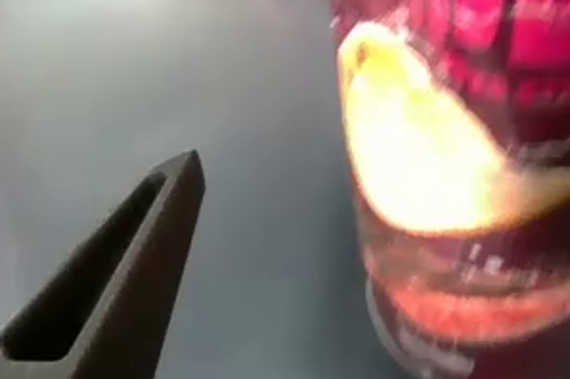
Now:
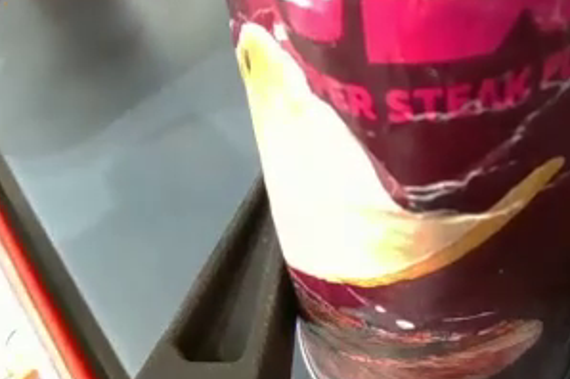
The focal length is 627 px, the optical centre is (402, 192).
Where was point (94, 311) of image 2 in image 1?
out of view
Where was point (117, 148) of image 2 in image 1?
out of view
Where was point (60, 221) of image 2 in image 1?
out of view
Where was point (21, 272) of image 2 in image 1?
out of view
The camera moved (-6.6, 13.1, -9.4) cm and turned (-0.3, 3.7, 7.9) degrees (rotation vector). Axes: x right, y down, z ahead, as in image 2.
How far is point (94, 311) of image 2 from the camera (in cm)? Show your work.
In image 1: out of view, so can't triangulate
Depth by eye ≈ 18.7 cm
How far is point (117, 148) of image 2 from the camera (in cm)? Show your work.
In image 1: out of view, so can't triangulate
Depth by eye ≈ 22.5 cm
